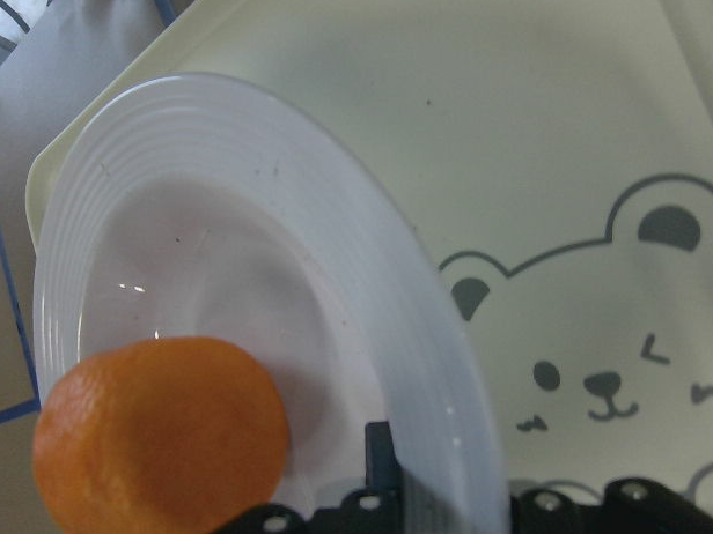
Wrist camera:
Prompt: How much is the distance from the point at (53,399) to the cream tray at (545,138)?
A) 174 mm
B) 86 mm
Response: A)

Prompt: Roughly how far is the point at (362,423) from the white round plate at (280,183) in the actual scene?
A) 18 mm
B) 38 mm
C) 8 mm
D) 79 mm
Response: D)

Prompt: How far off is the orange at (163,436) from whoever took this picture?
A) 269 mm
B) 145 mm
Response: B)

